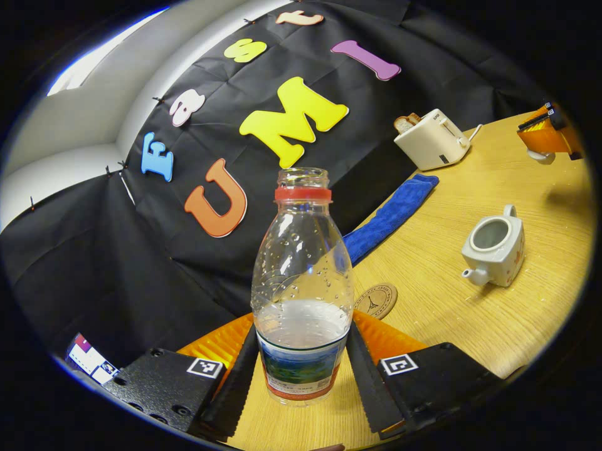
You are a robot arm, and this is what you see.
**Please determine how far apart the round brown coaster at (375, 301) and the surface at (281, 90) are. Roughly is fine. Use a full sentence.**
Between the round brown coaster at (375, 301) and the surface at (281, 90), the distance is 79 centimeters.

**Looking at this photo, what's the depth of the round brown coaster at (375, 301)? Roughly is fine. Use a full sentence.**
Along the camera's viewing axis, the round brown coaster at (375, 301) is 27 centimeters out.

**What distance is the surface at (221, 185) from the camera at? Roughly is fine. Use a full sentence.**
Relative to the camera, the surface at (221, 185) sits at a depth of 72 centimeters.

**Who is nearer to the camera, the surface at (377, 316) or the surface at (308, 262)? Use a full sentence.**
From the camera's viewpoint, the closer of the surface at (377, 316) and the surface at (308, 262) is the surface at (308, 262).

